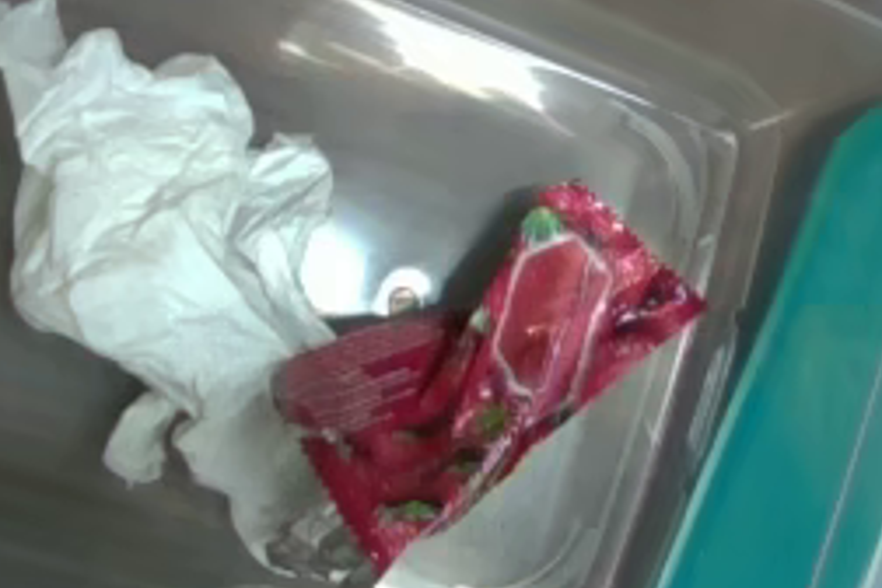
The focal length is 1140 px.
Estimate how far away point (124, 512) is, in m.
0.313
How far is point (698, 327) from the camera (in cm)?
34.2
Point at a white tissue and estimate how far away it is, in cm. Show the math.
Location: (162, 222)
Edge pixels: (16, 299), (303, 254)
Span in the image = sqrt((303 - 16)^2 + (299 - 254)^2) = 291 px
Physical span: about 7.1 cm
Distance from the camera = focal length * physical span / span in the image = 1140 * 7.1 / 291 = 27.8 cm
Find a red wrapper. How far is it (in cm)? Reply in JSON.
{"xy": [435, 393], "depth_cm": 29.3}
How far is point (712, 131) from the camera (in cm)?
34.5
